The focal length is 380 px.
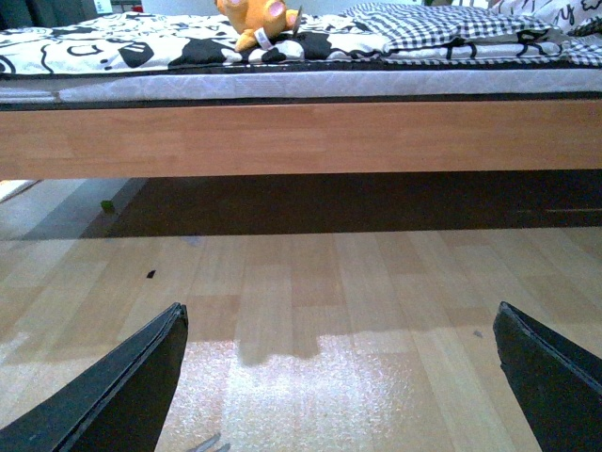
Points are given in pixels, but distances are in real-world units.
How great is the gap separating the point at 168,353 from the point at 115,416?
20 mm

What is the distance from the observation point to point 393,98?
2.860 feet

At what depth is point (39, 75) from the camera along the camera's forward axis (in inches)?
34.46

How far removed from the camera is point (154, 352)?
0.271ft

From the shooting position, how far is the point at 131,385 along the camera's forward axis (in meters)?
0.07

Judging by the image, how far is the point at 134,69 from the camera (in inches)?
34.03

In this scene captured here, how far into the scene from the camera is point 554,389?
8.0cm

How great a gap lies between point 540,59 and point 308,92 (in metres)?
0.55

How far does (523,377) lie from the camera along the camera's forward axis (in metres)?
0.09

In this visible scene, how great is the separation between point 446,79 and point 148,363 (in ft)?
3.06

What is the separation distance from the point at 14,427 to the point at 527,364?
0.343 ft

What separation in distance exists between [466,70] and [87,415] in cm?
97.3

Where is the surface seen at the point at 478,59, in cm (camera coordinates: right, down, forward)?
(41.6, -40.1, 87.4)

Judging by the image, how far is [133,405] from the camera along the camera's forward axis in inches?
2.96

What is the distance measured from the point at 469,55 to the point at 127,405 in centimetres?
100.1

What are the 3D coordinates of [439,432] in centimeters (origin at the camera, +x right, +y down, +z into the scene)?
(23.0, 33.7, 61.8)

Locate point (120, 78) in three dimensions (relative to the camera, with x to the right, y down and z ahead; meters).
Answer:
(-0.415, -0.348, 0.853)

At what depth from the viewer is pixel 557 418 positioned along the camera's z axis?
80 mm
